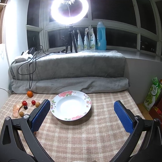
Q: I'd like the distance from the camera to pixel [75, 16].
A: 38.3cm
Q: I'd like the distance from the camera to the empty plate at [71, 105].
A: 34.3cm
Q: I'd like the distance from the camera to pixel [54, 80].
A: 43.0cm
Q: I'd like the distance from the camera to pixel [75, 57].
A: 38.7cm
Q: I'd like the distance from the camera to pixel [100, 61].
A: 39.0cm
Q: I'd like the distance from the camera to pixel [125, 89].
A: 40.1cm
